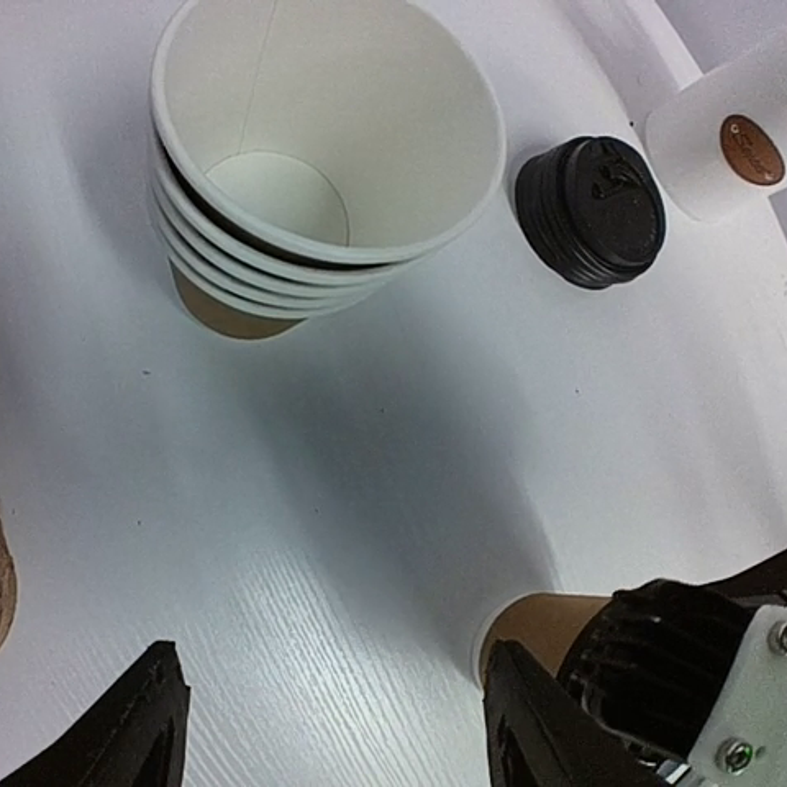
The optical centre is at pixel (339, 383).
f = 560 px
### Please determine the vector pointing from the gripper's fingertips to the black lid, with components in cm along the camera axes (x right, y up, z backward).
(13.8, 14.6, -18.2)

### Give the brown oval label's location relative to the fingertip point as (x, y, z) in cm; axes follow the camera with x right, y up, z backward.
(27.7, 20.9, -18.8)

